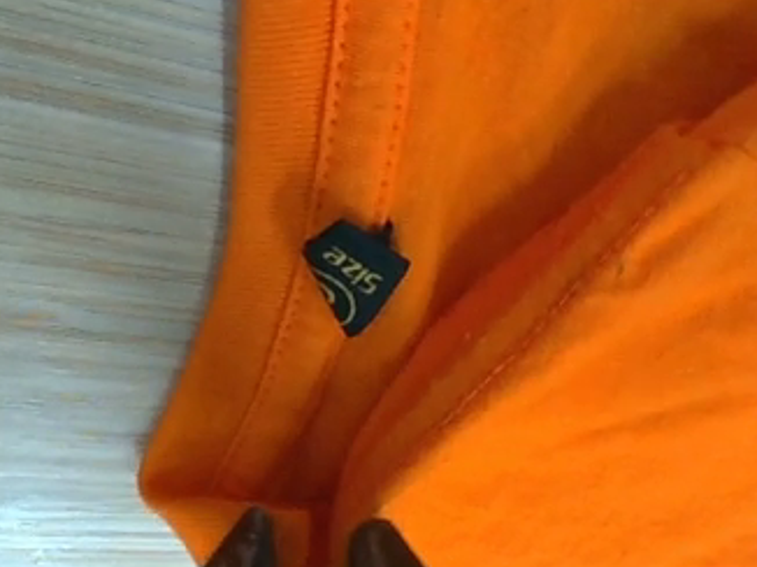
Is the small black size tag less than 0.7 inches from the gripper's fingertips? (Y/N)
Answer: N
